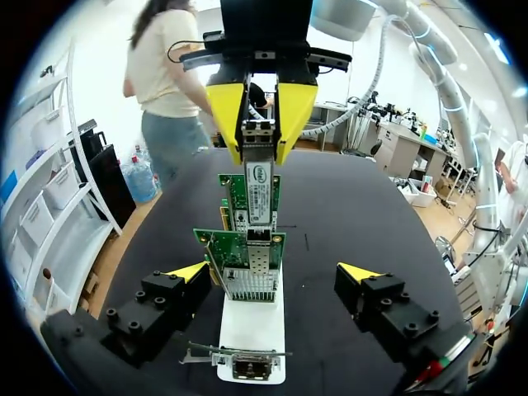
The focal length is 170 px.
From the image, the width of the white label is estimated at 1.5 cm.
